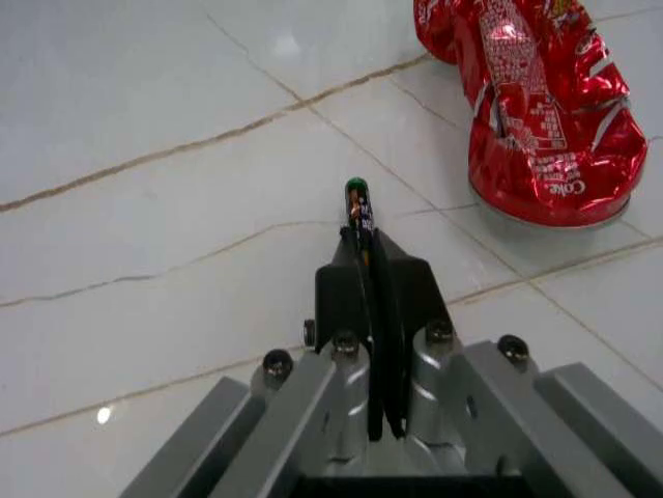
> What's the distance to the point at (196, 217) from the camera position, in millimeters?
159 millimetres
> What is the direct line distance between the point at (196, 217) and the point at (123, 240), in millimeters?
36 millimetres
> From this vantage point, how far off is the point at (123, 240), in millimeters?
159 millimetres
